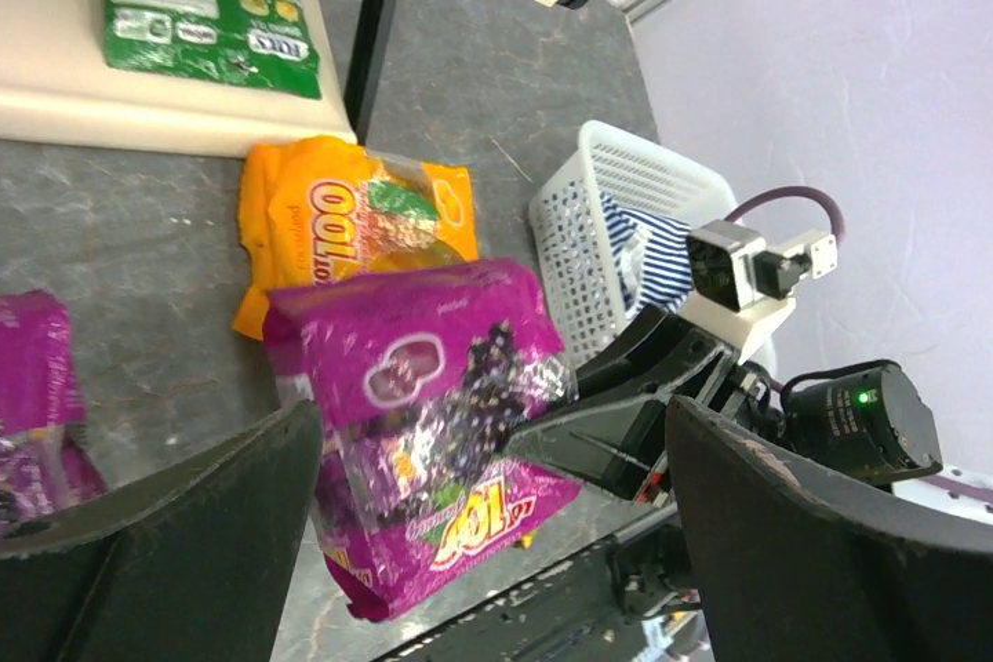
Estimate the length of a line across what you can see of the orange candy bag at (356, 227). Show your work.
Physical span ≈ 15.7 cm
Opposite edges: (243, 244), (473, 210)
Span in pixels = √((473 − 243)² + (244 − 210)²) = 232 px
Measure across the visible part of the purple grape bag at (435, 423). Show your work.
Physical span ≈ 14.6 cm
Opposite edges: (394, 274), (474, 565)
Span in pixels = √((474 − 394)² + (565 − 274)²) = 302 px
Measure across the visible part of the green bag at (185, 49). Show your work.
Physical span ≈ 13.5 cm
Opposite edges: (104, 49), (316, 49)
Span in pixels = 316 − 104 = 212 px
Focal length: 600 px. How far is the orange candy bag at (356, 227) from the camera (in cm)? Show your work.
Distance from the camera = focal length × physical span / span in pixels = 600 × 15.7 / 232 = 40.6 cm
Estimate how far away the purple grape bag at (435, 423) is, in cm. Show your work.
Distance from the camera = focal length × physical span / span in pixels = 600 × 14.6 / 302 = 29.0 cm
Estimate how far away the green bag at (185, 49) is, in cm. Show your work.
Distance from the camera = focal length × physical span / span in pixels = 600 × 13.5 / 212 = 38.2 cm
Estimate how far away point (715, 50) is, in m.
0.871
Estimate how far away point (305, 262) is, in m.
0.359
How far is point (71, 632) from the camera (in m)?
0.062
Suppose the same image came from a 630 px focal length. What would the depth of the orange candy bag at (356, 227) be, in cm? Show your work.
Distance from the camera = focal length × physical span / span in pixels = 630 × 15.7 / 232 = 42.6 cm
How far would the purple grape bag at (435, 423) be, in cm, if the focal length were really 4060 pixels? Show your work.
Distance from the camera = focal length × physical span / span in pixels = 4060 × 14.6 / 302 = 196.3 cm
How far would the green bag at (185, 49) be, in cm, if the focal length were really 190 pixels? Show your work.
Distance from the camera = focal length × physical span / span in pixels = 190 × 13.5 / 212 = 12.1 cm
